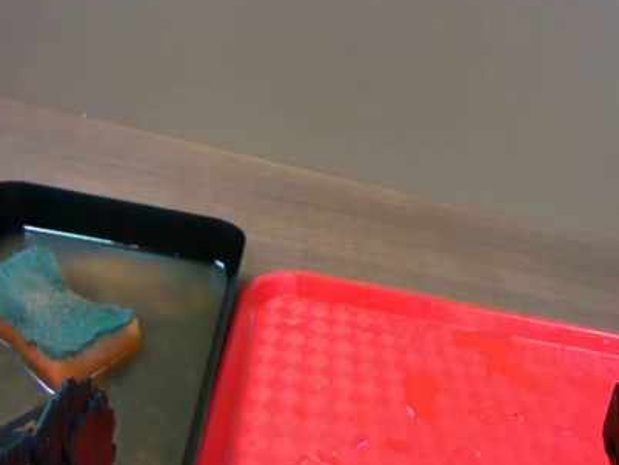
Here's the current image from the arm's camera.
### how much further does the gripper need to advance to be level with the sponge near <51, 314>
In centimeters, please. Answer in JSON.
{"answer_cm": 15.4}

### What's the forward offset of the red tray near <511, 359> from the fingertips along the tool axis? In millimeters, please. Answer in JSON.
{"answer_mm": 240}

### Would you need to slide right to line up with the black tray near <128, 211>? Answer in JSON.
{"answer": false}

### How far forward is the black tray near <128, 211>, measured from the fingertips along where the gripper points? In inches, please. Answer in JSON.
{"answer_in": 10.6}

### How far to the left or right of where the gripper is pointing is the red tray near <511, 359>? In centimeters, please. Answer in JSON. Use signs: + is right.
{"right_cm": 12.2}

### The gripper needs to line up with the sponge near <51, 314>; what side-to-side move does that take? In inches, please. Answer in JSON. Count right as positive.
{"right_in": -6.6}

